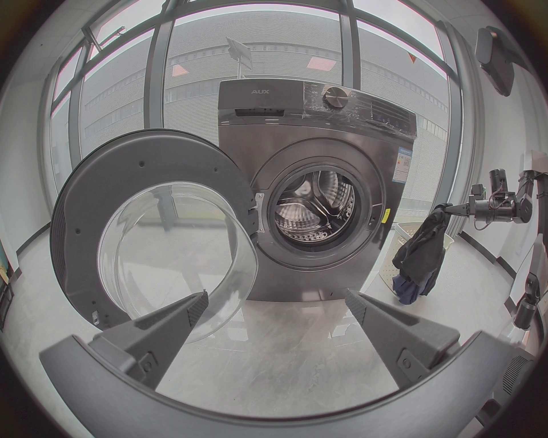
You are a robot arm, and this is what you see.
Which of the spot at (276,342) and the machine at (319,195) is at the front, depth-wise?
The spot at (276,342).
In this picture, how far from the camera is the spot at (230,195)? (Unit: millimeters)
309 mm.
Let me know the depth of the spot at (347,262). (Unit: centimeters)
52.9 cm.
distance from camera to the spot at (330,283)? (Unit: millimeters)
584 mm.
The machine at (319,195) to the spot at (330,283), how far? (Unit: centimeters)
42.0 cm.
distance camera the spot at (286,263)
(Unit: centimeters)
53.6 cm.
